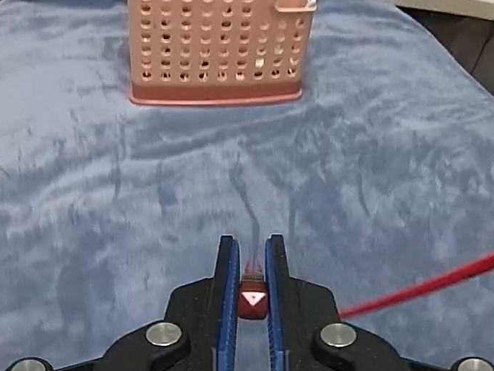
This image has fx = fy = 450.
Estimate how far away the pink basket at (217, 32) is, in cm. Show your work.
Physical size ≈ 17.9 cm
Opposite edges: (129, 29), (311, 28)
Size in pixels = √((311 − 129)² + (29 − 28)²) = 182 px
Depth = focal length × physical size / size in pixels = 450 × 17.9 / 182 = 44.3 cm
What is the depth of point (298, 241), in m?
0.340
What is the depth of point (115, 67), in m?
0.490
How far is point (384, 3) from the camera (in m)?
0.733
